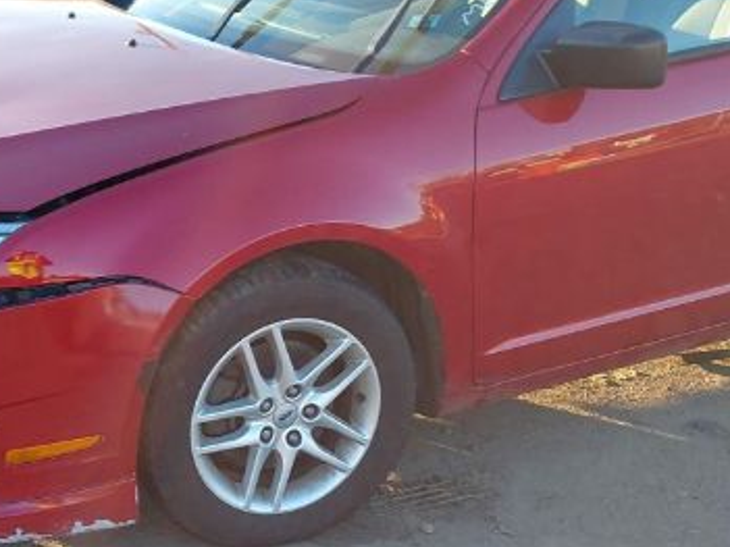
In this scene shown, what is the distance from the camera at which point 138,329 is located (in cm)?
332

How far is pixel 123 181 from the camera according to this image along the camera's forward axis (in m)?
3.33

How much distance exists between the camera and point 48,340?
324 cm

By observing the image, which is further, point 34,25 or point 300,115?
point 34,25

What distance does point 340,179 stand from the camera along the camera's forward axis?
11.7 ft

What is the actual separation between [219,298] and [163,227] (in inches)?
9.8

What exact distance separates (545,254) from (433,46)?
635mm

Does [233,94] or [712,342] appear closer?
[233,94]

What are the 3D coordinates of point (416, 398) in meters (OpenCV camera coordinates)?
(0.14, 0.34, 4.02)

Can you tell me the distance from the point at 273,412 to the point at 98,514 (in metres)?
0.52

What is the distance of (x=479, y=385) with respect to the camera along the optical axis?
4.03 metres

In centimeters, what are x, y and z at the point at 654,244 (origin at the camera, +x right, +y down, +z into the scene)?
(82, -8, 421)

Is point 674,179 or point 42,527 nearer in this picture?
point 42,527

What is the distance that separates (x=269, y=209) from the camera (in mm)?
3463

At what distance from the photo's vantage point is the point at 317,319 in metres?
3.62

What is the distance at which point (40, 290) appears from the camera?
10.6 ft

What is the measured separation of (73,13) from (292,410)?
170 cm

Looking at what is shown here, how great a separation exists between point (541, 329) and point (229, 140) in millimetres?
1113

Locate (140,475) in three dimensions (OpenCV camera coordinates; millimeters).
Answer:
(-555, 499, 3566)

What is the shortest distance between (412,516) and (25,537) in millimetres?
1117

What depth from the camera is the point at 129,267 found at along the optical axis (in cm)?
328
